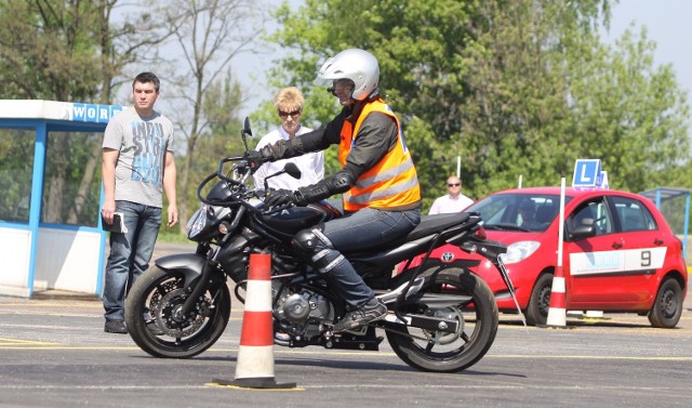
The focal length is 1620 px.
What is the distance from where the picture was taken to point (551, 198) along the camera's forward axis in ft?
62.5

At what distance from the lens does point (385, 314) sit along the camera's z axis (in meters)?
9.83

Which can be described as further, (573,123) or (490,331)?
(573,123)

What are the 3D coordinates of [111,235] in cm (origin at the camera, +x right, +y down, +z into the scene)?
(-183, 24, 1263)

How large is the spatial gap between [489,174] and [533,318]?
42.4 meters

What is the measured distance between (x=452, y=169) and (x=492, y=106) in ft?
15.3

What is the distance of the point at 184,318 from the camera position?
10.0 meters

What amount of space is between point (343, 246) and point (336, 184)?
0.41 metres

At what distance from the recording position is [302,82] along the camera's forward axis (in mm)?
73875

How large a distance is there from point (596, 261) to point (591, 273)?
15 centimetres

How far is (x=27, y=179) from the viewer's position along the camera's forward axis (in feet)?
63.7

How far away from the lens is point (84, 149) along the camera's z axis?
19484 mm

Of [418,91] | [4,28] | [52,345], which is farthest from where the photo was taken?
[418,91]

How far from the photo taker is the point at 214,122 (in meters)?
69.9

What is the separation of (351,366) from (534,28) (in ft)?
159

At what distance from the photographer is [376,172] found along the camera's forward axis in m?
9.92

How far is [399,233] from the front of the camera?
9.87 m

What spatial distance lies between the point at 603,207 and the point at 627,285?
3.19ft

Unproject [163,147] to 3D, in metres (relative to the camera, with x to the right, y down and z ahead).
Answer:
(-1.45, -0.45, 12.87)

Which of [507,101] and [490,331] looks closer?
[490,331]

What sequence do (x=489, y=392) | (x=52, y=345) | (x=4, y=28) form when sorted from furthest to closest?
1. (x=4, y=28)
2. (x=52, y=345)
3. (x=489, y=392)

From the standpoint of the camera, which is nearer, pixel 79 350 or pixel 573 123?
pixel 79 350

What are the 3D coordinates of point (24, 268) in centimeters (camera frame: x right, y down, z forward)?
(-374, 75, 1884)
